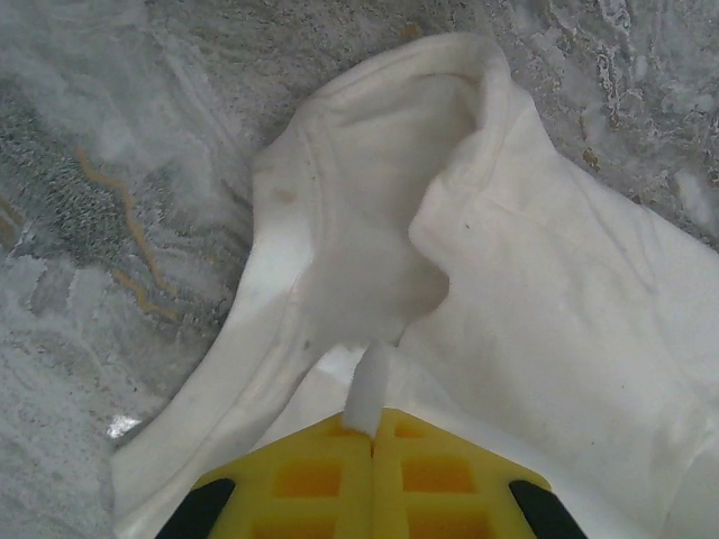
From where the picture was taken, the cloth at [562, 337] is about 8.1 inches away.
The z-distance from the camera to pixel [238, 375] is 7.2 inches.
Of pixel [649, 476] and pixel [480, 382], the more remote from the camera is pixel [649, 476].
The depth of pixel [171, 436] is 7.2 inches.
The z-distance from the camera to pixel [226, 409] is 7.3 inches.
